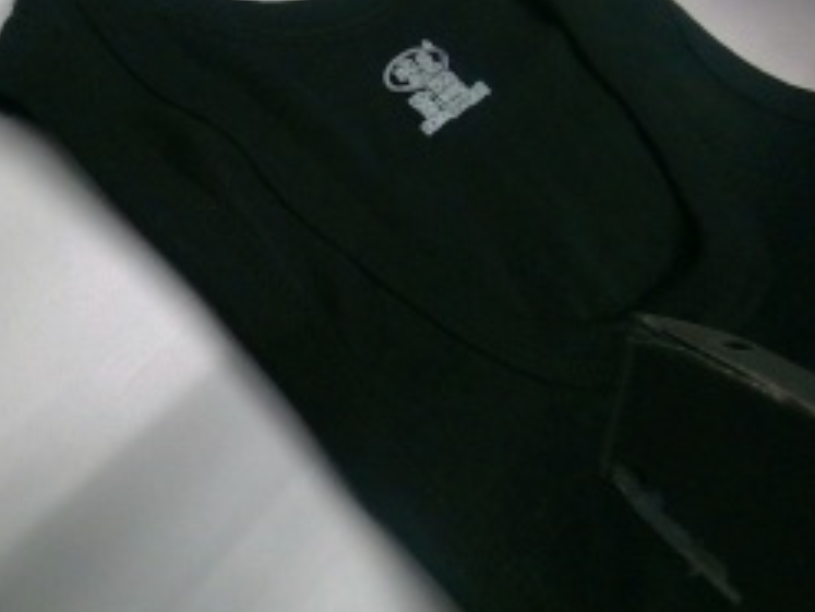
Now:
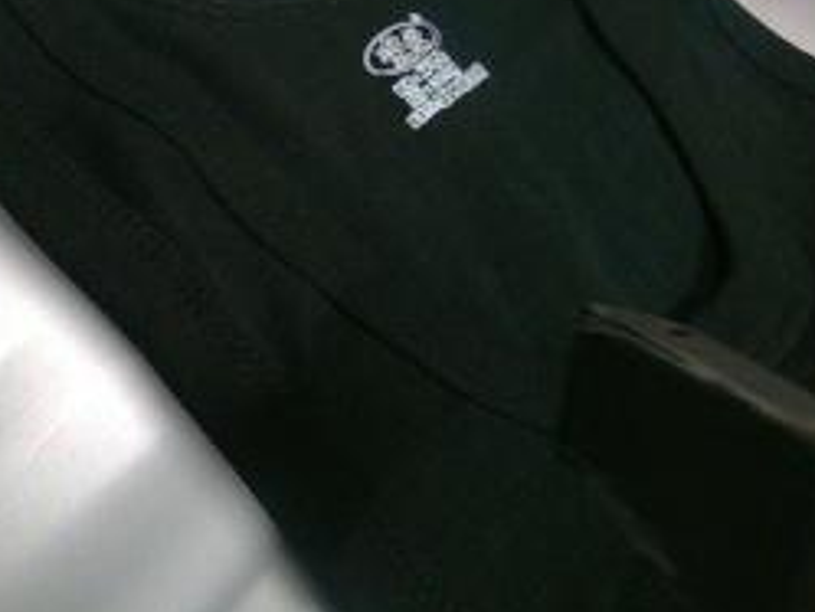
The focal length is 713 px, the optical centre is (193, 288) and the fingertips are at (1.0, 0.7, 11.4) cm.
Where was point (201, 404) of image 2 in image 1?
[259, 343]
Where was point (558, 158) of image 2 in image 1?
[550, 160]
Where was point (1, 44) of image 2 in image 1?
[96, 62]
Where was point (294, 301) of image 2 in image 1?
[332, 267]
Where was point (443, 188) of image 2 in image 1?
[453, 183]
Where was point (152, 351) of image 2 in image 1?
[220, 302]
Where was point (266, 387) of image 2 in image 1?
[313, 331]
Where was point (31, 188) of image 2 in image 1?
[122, 173]
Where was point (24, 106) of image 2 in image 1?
[115, 110]
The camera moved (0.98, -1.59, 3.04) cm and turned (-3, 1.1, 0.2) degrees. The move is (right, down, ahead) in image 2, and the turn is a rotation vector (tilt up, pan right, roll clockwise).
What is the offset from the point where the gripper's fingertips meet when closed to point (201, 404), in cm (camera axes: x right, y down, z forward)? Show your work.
Same point in image 1: (259, 343)
Lens distortion: small
With the camera's turn undone = (259, 343) rotated by (3, -1.1, -0.2) degrees = (245, 305)
Parallax in y = 305 - 404 = -99 px
Pixels from centre = 305 - 288 = 17 px
Depth = (focal length * move down - pixels from centre * move ahead) / parallax = (713 * (-1.59) - 17 * 3.04) / (-99) = (-1133.67 - 51.68) / (-99) = -1185.35 / (-99) = 12.0 cm
Right of the camera = (x - centre x) * depth / focal length = (201 - 193) * 12.0 / 713 = 0.1 cm
Down from the camera = (y - centre y) * depth / focal length = (404 - 288) * 12.0 / 713 = 2.0 cm
From the fingertips = (right, down, depth) - fingertips = (0.1, 2.0, 12.0) - (1.0, 0.7, 11.4) = (-0.9, 1.3, 0.6) cm
Between the fingers? maybe
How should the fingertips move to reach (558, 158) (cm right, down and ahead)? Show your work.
Same point in image 1: (550, 160)
Lens distortion: small
With the camera's turn undone = (550, 160) rotated by (3, -1.1, -0.2) degrees = (536, 121)
Parallax in y = 121 - 158 = -37 px
Pixels from centre = 121 - 288 = -167 px
Depth = (focal length * move down - pixels from centre * move ahead) / parallax = (713 * (-1.59) - (-167) * 3.04) / (-37) = (-1133.67 - (-507.68)) / (-37) = -625.99 / (-37) = 16.9 cm
Right of the camera = (x - centre x) * depth / focal length = (558 - 193) * 16.9 / 713 = 8.7 cm
Down from the camera = (y - centre y) * depth / focal length = (158 - 288) * 16.9 / 713 = -3.1 cm
From the fingertips = (right, down, depth) - fingertips = (8.7, -3.1, 16.9) - (1.0, 0.7, 11.4) = (7.7, -3.8, 5.5) cm
Between the fingers? no
